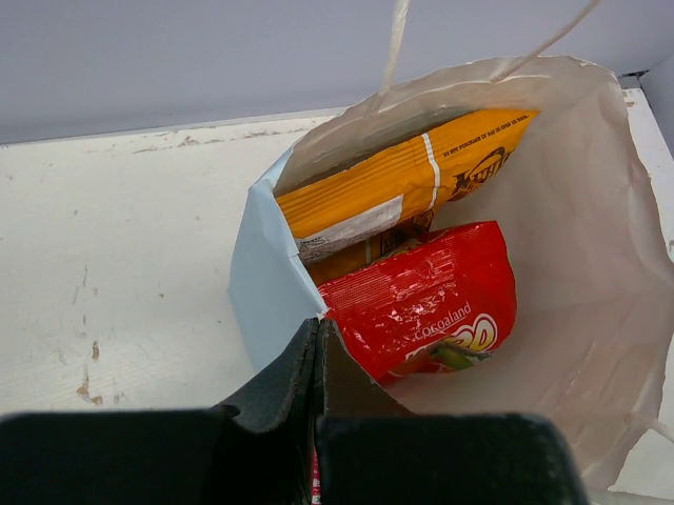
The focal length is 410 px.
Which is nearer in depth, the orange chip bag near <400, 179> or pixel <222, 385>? The orange chip bag near <400, 179>
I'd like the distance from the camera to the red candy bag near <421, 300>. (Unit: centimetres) 22.2 centimetres
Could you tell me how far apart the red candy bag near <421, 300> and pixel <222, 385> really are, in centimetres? 22.5 centimetres
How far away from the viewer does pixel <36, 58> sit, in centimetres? 31.2 centimetres
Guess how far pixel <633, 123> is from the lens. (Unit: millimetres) 604 millimetres
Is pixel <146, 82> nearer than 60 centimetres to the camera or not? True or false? True
